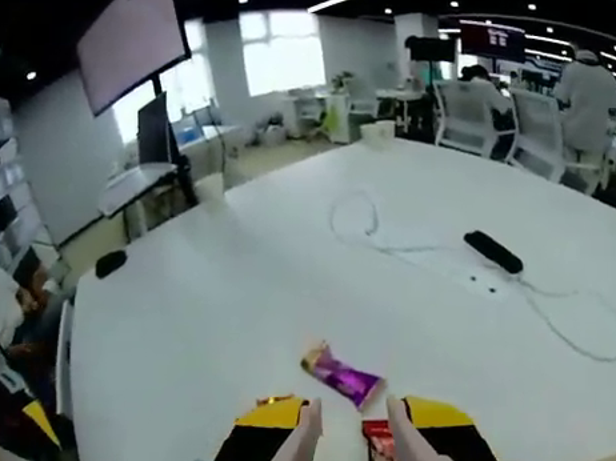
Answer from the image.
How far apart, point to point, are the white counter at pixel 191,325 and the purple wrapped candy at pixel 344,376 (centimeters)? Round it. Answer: 24 centimeters
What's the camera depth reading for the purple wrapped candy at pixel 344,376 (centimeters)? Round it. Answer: 25 centimeters
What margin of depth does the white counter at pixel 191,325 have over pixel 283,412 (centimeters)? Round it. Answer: 29 centimeters
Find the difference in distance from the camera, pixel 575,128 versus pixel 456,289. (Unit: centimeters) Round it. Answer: 84 centimeters
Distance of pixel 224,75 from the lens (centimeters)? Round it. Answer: 418 centimeters
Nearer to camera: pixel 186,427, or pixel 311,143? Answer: Pixel 186,427
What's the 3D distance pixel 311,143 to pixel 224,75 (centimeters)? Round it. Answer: 199 centimeters
